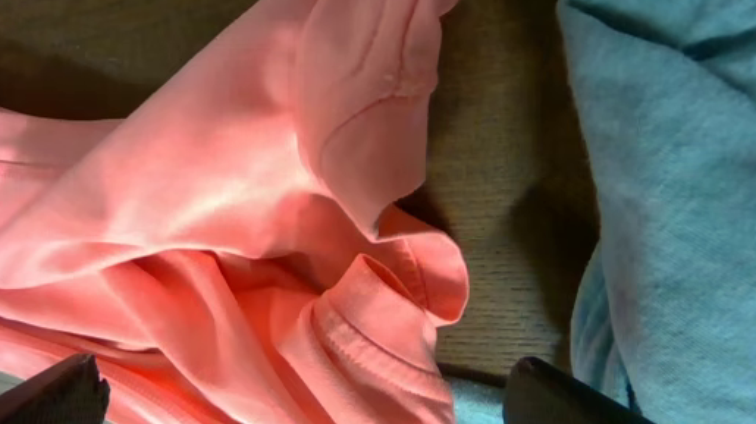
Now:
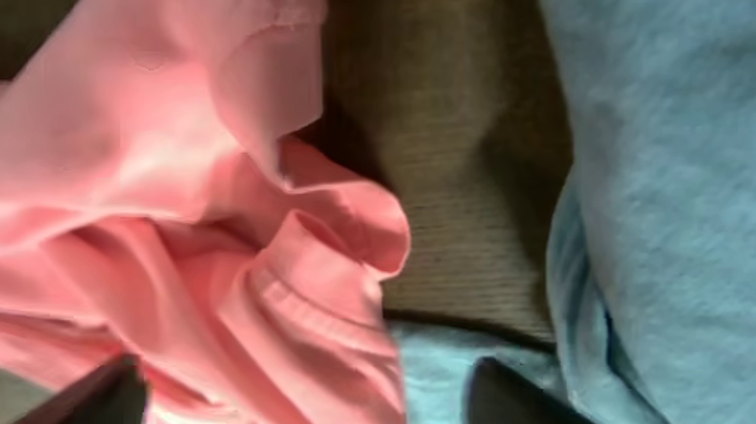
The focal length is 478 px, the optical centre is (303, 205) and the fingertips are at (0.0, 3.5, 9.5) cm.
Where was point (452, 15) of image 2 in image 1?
[492, 96]
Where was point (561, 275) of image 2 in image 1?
[584, 344]
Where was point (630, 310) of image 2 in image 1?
[651, 386]
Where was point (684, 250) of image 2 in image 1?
[705, 336]
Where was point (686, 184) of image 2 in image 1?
[706, 277]
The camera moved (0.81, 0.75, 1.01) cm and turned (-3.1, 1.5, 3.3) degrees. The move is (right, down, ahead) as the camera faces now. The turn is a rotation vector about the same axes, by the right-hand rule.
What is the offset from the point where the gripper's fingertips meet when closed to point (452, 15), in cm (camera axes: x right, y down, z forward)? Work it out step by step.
Match in image 1: (492, 96)
Lens distortion: small
Without the rotation = (492, 96) rotated by (3.1, -1.5, -3.3) degrees = (473, 59)
Disparity in y = 59 − 15 = 44 px
Pixels from centre = 59 − 205 = -146 px
Depth = (focal length × move down − pixels from centre × move ahead) ÷ disparity = (478 × 0.75 − (-146) × 1.01) ÷ 44 = (358.5 − (-147.46)) ÷ 44 = 505.96 ÷ 44 = 11.5 cm
Right of the camera = (x − centre x) × depth ÷ focal length = (452 − 303) × 11.5 ÷ 478 = 3.6 cm
Down from the camera = (y − centre y) × depth ÷ focal length = (15 − 205) × 11.5 ÷ 478 = -4.6 cm
From the fingertips = (right, down, depth) − fingertips = (3.6, -4.6, 11.5) − (0.0, 3.5, 9.5) = (3.6, -8.1, 2.0) cm
Between the fingers? no
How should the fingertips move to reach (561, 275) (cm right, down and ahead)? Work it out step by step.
Match in image 1: (584, 344)
Lens distortion: small
Without the rotation = (584, 344) rotated by (3.1, -1.5, -3.3) degrees = (570, 299)
Disparity in y = 299 − 275 = 24 px
Pixels from centre = 299 − 205 = 94 px
Depth = (focal length × move down − pixels from centre × move ahead) ÷ disparity = (478 × 0.75 − 94 × 1.01) ÷ 24 = (358.5 − 94.94) ÷ 24 = 263.56 ÷ 24 = 11.0 cm
Right of the camera = (x − centre x) × depth ÷ focal length = (561 − 303) × 11.0 ÷ 478 = 5.9 cm
Down from the camera = (y − centre y) × depth ÷ focal length = (275 − 205) × 11.0 ÷ 478 = 1.6 cm
From the fingertips = (right, down, depth) − fingertips = (5.9, 1.6, 11.0) − (0.0, 3.5, 9.5) = (5.9, -1.9, 1.5) cm
Between the fingers? no
